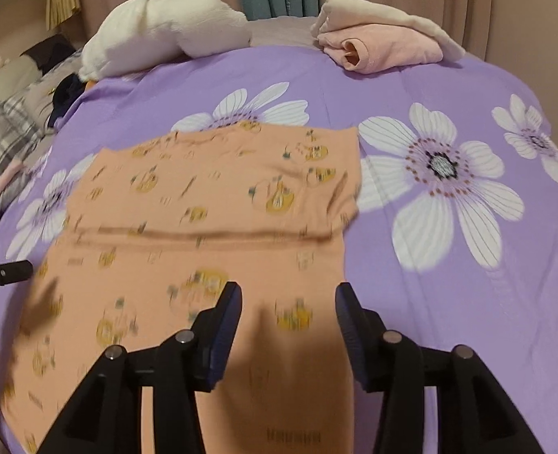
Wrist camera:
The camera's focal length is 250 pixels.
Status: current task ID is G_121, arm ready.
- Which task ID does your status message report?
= The status message reports task ID G_121.
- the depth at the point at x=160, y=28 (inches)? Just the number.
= 13.3
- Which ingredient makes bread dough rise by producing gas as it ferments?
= Yeast
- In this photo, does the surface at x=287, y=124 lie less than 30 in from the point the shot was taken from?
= Yes.
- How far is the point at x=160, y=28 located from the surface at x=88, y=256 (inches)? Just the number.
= 17.5
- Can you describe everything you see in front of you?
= A peach-coloured cloth with a small yellowish print is spread on a purple floral sheet, with its far part folded over. Behind it are a white bundle that looks like a pillow or cushion and a folded pile of pink and cream fabric. Black gripper parts show at the bottom of the view, and more fabric lies at the left edge.
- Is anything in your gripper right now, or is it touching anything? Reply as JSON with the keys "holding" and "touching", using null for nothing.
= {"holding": null, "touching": null}
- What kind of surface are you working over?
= I'm working over what looks like a bed covered with a purple sheet that has large white flowers on it.
